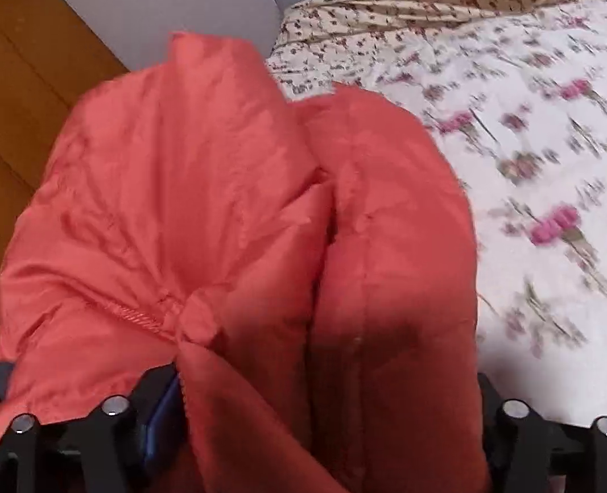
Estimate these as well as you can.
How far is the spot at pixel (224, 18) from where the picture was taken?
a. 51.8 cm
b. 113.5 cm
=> b
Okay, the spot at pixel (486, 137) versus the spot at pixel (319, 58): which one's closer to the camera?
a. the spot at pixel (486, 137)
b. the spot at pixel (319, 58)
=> a
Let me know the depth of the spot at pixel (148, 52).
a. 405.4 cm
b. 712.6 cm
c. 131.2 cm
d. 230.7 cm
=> c
